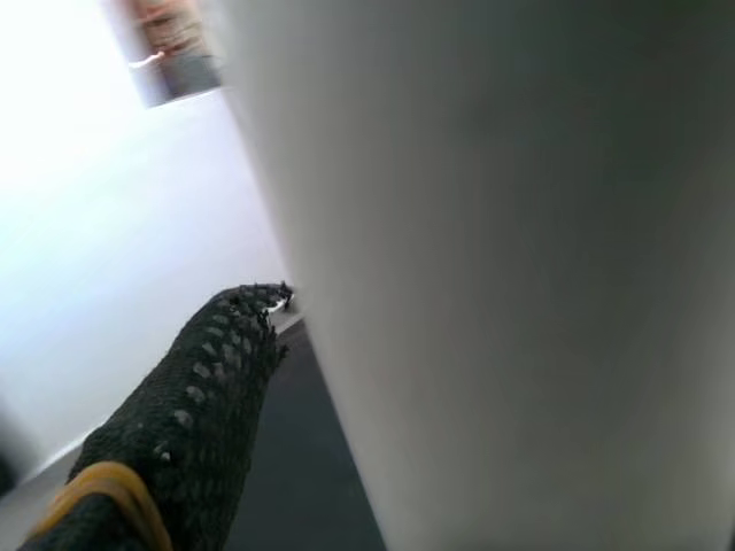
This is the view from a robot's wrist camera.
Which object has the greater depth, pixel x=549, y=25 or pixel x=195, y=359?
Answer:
pixel x=195, y=359
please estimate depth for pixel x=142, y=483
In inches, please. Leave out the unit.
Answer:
2.2
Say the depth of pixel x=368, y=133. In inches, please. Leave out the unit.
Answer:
1.5
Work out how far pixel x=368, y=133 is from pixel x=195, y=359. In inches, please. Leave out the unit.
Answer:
1.8
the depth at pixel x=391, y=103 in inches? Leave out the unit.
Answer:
1.4
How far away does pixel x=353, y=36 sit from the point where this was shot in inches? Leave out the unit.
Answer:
1.3
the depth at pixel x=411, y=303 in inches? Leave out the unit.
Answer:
1.7
